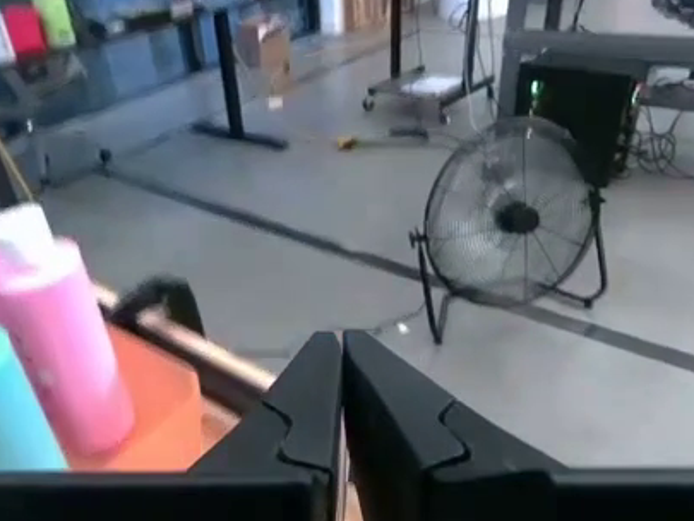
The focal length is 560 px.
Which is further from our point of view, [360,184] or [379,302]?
[360,184]

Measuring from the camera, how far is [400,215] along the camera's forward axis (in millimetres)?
2349

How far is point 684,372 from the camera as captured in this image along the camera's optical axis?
1.59 meters

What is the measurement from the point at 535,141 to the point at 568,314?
0.56 m

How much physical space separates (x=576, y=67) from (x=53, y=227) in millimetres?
2354

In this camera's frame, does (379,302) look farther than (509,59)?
No

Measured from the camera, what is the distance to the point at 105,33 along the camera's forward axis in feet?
6.48

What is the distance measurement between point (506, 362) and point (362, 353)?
162.4 centimetres

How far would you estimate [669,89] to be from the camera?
251.7 cm

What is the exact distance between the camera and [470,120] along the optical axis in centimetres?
320.4

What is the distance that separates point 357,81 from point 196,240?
2.19 m

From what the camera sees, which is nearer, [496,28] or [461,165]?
[461,165]

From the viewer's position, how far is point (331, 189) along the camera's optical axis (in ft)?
8.45

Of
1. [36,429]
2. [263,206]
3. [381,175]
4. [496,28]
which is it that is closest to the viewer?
[36,429]

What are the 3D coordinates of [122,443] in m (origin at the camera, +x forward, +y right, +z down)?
(0.355, -0.149, 0.121)

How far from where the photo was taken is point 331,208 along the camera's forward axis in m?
2.43

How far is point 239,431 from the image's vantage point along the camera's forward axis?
0.07 metres

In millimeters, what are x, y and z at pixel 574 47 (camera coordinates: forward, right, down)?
(2404, 946, -894)

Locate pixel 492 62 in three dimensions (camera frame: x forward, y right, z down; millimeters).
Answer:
(3381, 857, -1179)

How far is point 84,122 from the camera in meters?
3.42

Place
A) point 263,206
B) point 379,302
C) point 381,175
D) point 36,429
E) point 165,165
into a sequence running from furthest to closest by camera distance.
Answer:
point 165,165, point 381,175, point 263,206, point 379,302, point 36,429

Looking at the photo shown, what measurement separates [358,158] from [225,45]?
0.96 meters

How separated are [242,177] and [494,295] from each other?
150.5 cm
